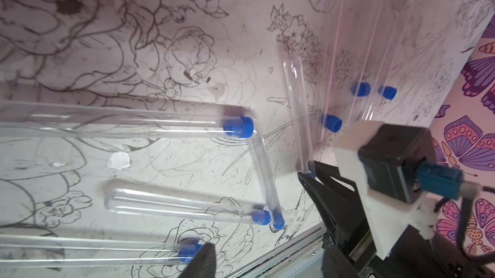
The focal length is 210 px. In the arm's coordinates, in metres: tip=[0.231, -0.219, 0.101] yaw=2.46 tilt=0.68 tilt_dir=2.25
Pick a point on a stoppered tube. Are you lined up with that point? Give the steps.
Stoppered tube: pixel (81, 250)
Spot straight below the gripper: (195, 154)
Error right in the picture ≈ -0.083 m
Error up in the picture ≈ -0.035 m
Picture right, in the arm's axes = (cos(yaw), sin(yaw)) = (cos(2.46), sin(2.46)) = (-0.777, 0.630)
Picture up, in the arm's axes = (-sin(yaw), cos(yaw)) = (-0.630, -0.777)
Move = error right * picture right + error up * picture up = -0.083 * (-0.777, 0.630) + (-0.035) * (-0.630, -0.777) = (0.087, -0.025) m
New position = tip + move = (0.231, -0.219) + (0.087, -0.025) = (0.318, -0.244) m
Length of the move = sqrt(0.087^2 + (-0.025)^2) = 0.091 m
Lined up (within 0.02 m)? 0.091 >= 0.02, so no
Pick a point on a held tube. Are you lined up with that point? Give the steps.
Held tube: pixel (297, 111)
Spot straight below the gripper: (195, 154)
Error right in the picture ≈ 0.101 m
Error up in the picture ≈ 0.002 m
Picture right, in the arm's axes = (cos(yaw), sin(yaw)) = (cos(2.46), sin(2.46)) = (-0.777, 0.630)
Picture up, in the arm's axes = (-sin(yaw), cos(yaw)) = (-0.630, -0.777)
Move = error right * picture right + error up * picture up = 0.101 * (-0.777, 0.630) + 0.002 * (-0.630, -0.777) = (-0.080, 0.062) m
New position = tip + move = (0.231, -0.219) + (-0.080, 0.062) = (0.151, -0.157) m
Length of the move = sqrt((-0.080)^2 + 0.062^2) = 0.101 m
Lined up (within 0.02 m)? 0.101 >= 0.02, so no
